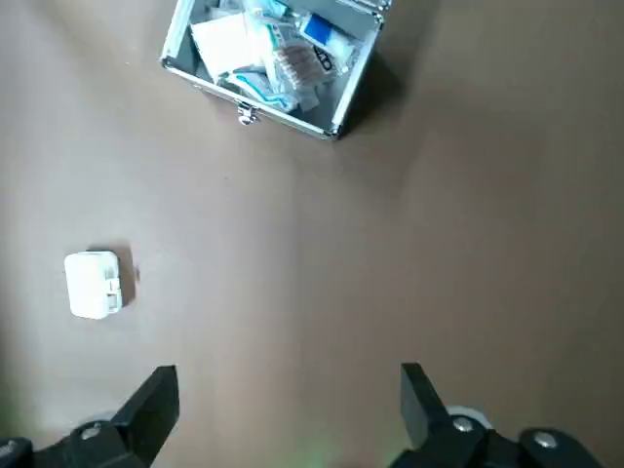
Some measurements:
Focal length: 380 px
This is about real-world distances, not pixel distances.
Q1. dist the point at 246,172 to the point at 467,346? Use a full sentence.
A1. The real-world distance between the point at 246,172 and the point at 467,346 is approximately 0.474 metres.

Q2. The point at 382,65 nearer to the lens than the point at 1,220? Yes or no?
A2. Yes.

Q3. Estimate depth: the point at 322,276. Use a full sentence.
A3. The depth of the point at 322,276 is 0.638 metres.

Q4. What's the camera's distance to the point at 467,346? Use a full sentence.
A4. The point at 467,346 is at a depth of 0.639 metres.

